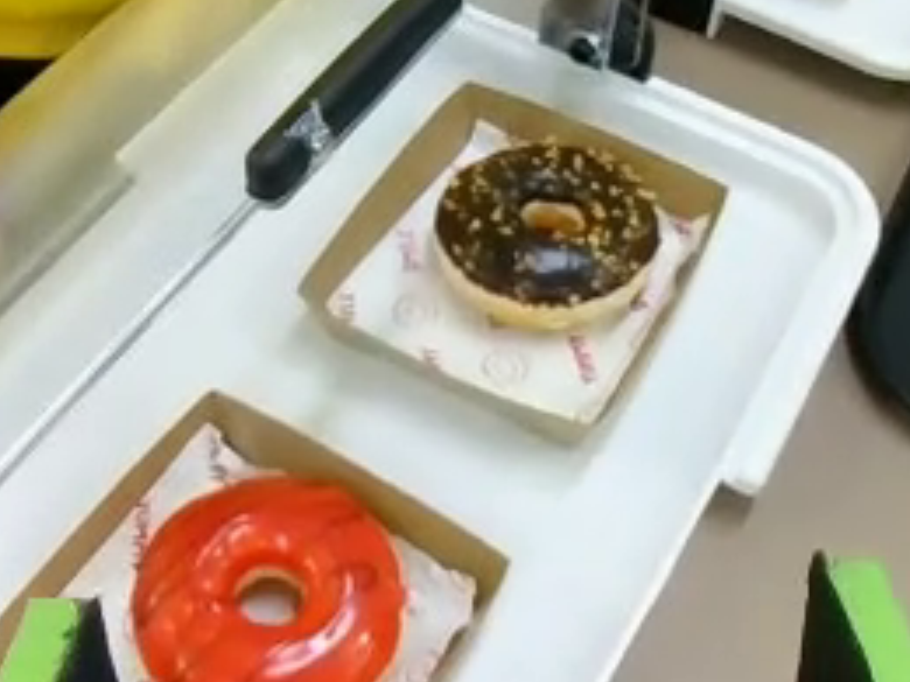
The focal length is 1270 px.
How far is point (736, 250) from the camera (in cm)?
53.7
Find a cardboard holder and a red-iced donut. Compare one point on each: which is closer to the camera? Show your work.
Cardboard holder: at (684, 190), depth ≈ 53.9 cm
Red-iced donut: at (246, 676), depth ≈ 38.2 cm
Compare the depths: 38.2 < 53.9
Closer: red-iced donut
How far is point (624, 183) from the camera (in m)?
0.53
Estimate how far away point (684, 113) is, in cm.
57.0
